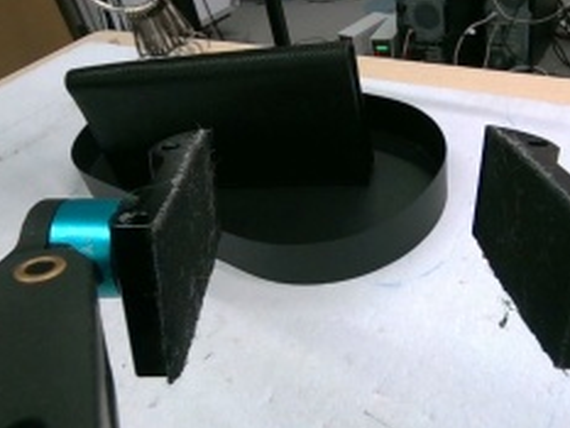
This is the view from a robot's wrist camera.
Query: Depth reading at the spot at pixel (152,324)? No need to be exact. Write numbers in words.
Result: eight centimetres
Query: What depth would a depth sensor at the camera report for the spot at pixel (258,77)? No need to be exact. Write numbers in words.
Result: thirty centimetres
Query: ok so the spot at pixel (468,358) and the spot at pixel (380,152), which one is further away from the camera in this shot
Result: the spot at pixel (380,152)
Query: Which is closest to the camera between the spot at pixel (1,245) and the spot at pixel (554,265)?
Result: the spot at pixel (554,265)
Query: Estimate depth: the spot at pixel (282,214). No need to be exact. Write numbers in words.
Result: thirty-four centimetres
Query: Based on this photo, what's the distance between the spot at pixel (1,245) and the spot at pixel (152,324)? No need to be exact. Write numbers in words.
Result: thirty-five centimetres
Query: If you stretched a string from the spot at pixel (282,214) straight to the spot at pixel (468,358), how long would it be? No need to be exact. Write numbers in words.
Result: fifteen centimetres
